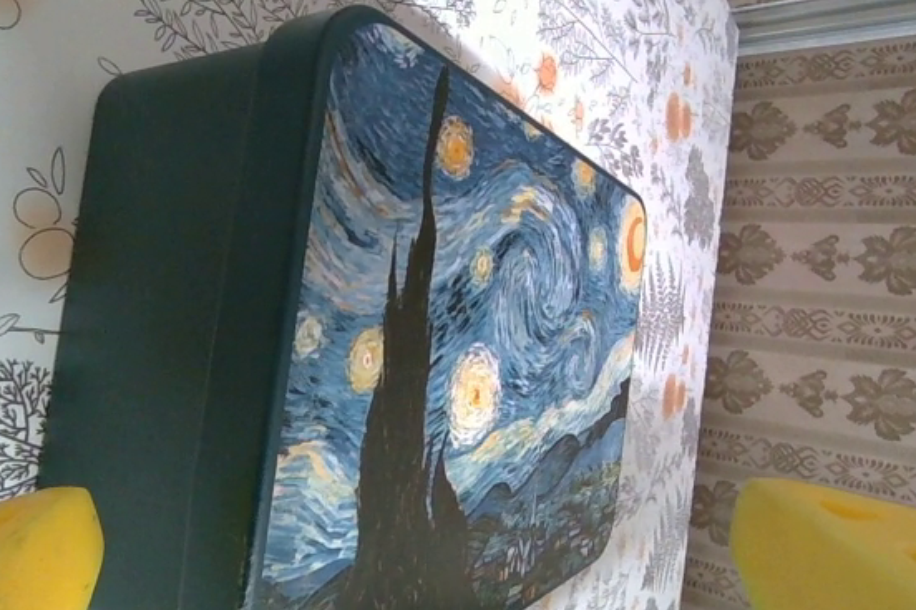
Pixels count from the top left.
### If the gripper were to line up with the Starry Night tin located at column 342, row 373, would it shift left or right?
Left

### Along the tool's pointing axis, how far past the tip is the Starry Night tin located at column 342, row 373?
0.022 meters

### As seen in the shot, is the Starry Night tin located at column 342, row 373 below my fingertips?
No

